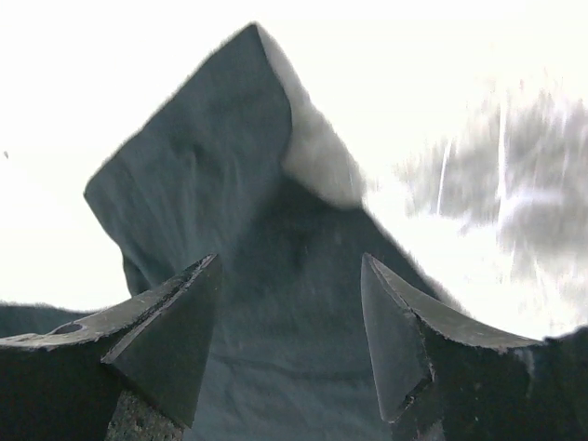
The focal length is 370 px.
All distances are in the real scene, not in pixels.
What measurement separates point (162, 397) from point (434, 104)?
140 mm

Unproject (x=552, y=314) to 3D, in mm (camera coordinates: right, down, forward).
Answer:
(110, 40, 152)

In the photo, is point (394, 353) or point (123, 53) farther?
point (123, 53)

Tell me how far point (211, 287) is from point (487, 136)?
122mm

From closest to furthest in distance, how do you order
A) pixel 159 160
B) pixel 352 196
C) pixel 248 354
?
pixel 352 196 < pixel 159 160 < pixel 248 354

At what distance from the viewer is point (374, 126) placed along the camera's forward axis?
6.33 inches

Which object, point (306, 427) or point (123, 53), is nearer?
point (123, 53)

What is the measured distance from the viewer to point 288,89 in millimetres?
173

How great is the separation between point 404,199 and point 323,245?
4.8 cm

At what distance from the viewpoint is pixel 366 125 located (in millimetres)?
162

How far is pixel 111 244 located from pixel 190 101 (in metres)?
0.138

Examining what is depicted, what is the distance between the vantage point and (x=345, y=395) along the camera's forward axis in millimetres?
218

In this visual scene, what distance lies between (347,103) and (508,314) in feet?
0.390

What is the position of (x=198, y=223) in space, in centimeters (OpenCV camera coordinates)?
(-5.6, 0.2, 21.6)

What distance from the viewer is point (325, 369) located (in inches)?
8.58

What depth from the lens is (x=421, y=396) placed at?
0.232ft

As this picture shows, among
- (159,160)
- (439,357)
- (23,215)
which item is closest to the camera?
(439,357)

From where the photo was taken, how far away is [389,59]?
14.9cm

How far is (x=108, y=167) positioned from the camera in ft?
0.809

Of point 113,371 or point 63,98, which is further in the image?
point 63,98

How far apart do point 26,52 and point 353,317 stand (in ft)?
0.906

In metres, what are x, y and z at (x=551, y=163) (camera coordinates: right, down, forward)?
(0.098, -0.022, 0.135)

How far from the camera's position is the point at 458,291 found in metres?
0.167
